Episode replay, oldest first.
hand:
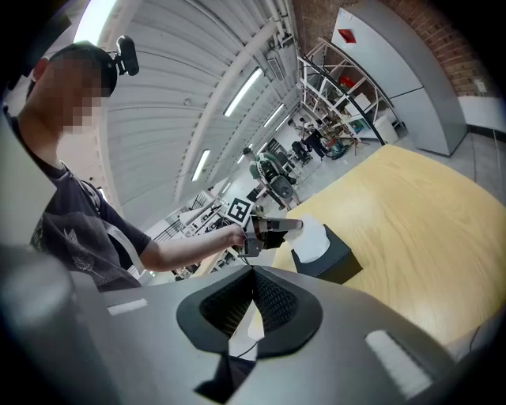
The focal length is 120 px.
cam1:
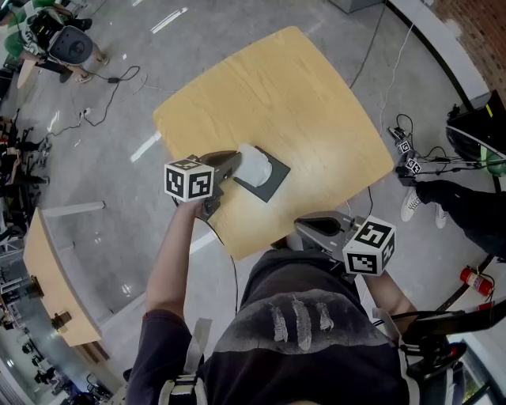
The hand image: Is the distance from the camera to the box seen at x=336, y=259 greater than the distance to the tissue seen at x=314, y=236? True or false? false
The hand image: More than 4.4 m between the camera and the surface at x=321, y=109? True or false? false
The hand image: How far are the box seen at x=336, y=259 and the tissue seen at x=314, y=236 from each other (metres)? approx. 0.08 m
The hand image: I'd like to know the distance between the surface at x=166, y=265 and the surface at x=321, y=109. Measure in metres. approx. 3.06 m
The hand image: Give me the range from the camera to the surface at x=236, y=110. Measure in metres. approx. 2.90 m
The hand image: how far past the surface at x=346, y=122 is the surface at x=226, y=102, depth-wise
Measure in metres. approx. 0.42 m
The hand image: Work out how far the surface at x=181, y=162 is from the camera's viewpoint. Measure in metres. approx. 2.87 m
